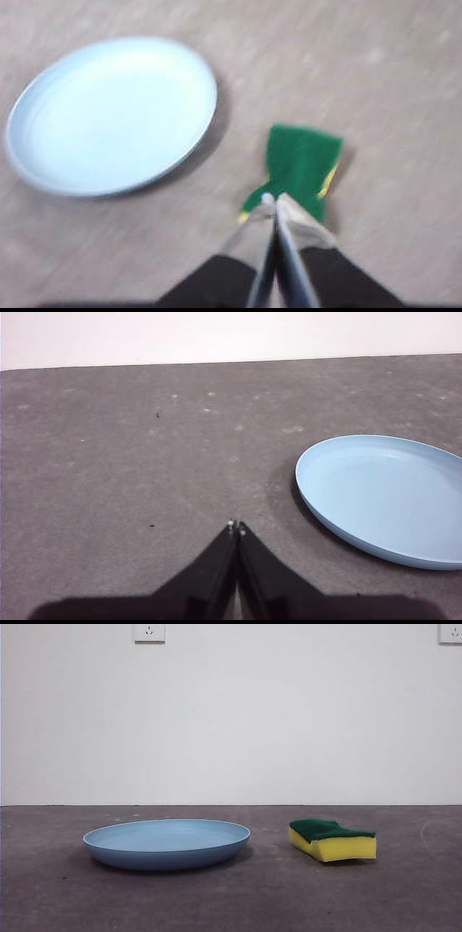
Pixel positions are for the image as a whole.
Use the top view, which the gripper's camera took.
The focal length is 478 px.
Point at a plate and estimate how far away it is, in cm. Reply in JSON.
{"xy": [112, 115], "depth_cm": 49.5}
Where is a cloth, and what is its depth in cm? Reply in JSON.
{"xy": [300, 162], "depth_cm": 41.0}
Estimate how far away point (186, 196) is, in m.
0.435
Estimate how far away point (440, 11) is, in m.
0.591
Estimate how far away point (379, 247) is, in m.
0.394
